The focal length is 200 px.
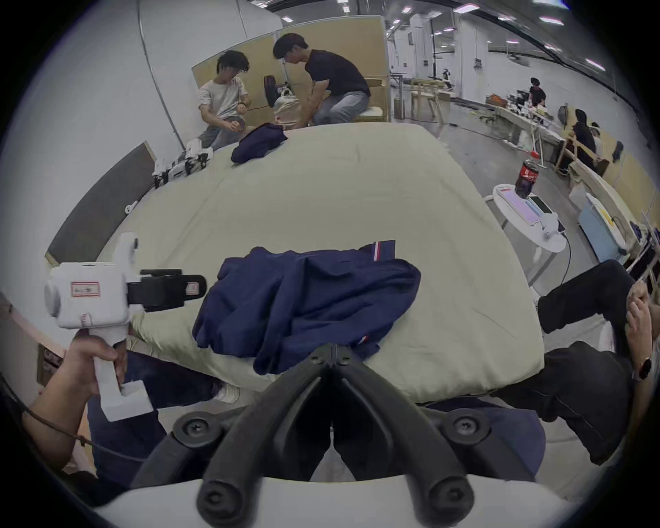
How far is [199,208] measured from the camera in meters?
0.562

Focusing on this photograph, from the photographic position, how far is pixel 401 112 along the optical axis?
8.164ft

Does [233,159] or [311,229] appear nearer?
[311,229]

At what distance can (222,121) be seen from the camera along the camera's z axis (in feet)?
3.658

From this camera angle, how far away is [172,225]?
547mm

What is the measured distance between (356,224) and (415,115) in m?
3.390

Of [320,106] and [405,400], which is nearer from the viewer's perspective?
[405,400]

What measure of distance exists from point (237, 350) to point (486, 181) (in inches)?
76.32

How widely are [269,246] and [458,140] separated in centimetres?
269.4

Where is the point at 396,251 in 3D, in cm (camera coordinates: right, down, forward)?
(11.9, -2.3, 33.8)

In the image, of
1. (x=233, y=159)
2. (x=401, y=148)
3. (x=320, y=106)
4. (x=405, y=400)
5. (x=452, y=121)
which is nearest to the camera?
(x=405, y=400)

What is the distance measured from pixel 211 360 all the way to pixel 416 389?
0.320 metres

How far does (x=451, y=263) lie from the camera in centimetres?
30.5

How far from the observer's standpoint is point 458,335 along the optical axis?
0.768 ft

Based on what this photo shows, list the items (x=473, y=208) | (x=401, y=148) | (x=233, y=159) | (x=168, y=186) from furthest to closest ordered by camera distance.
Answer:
(x=168, y=186), (x=233, y=159), (x=401, y=148), (x=473, y=208)

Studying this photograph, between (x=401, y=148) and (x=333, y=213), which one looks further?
(x=401, y=148)

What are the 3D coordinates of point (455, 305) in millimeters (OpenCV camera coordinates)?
(197, 64, 261)

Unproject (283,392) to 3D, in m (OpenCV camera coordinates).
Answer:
(-0.018, 0.050, 0.064)

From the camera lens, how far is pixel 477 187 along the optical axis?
46.20 inches

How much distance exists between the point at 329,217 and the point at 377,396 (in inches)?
15.20

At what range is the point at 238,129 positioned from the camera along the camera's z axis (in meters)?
1.186

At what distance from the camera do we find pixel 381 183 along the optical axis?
47.2 centimetres

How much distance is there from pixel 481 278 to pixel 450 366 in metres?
0.167
